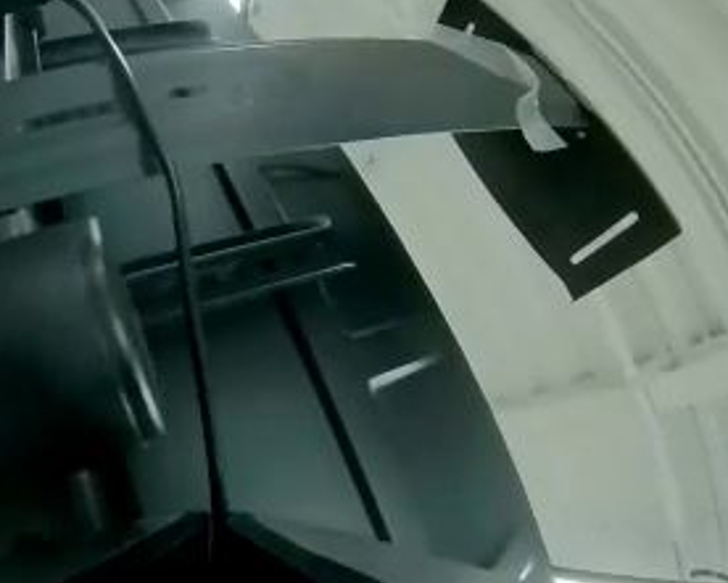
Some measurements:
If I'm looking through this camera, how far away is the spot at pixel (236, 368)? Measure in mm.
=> The spot at pixel (236, 368) sits about 185 millimeters away.
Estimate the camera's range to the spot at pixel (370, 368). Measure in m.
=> About 0.231 meters from the camera.
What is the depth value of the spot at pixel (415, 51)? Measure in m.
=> I'd say 0.212 meters.
